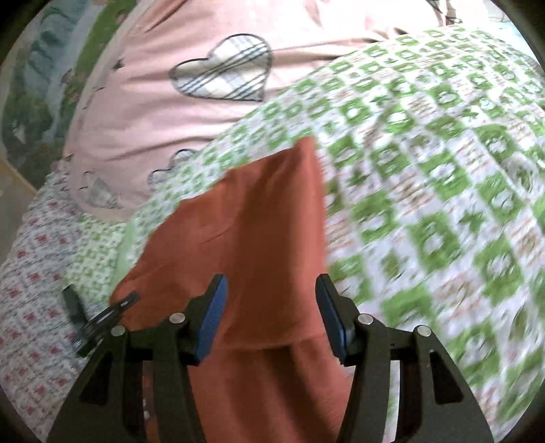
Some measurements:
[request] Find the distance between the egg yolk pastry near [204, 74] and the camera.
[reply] I can't spot any egg yolk pastry.
[request] So how far away from us is the green-and-white checked cover near [443, 170] in this picture?
[reply] 12.9 cm
